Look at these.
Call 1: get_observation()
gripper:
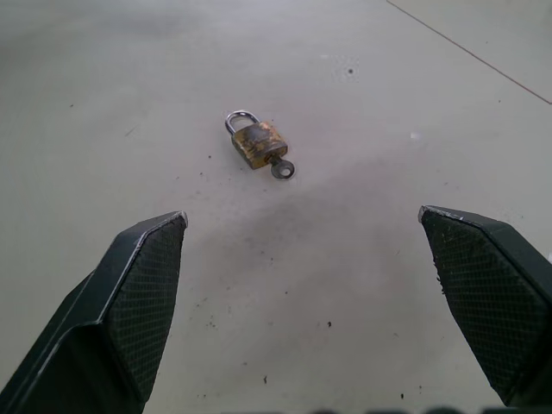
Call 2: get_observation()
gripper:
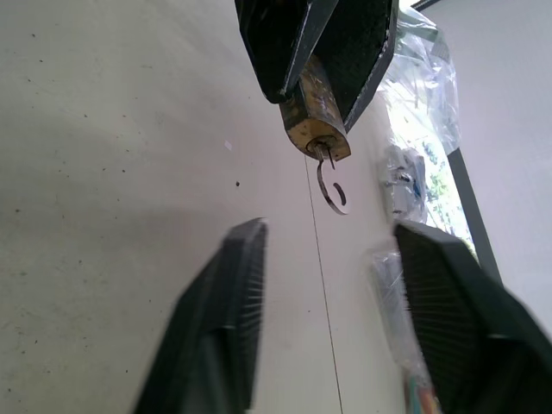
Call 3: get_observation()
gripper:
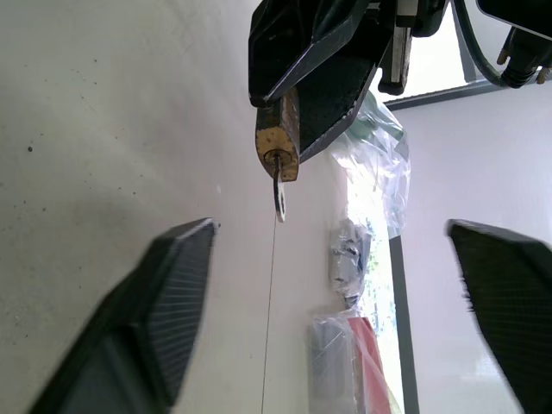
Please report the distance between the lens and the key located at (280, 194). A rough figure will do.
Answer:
About 4 inches
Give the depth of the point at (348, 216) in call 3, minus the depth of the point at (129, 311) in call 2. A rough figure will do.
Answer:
17 inches
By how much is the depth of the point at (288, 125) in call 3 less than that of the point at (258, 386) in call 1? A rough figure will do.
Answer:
1 inch
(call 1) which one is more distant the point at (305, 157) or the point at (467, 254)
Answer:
The point at (305, 157)
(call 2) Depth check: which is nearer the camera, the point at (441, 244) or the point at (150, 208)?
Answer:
The point at (441, 244)
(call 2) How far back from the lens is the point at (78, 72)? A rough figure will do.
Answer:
About 5 inches
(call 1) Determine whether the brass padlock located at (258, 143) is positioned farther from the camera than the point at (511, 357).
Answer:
Yes
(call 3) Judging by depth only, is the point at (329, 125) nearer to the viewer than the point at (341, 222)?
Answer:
Yes
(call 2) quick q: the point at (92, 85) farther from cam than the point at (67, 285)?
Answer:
Yes
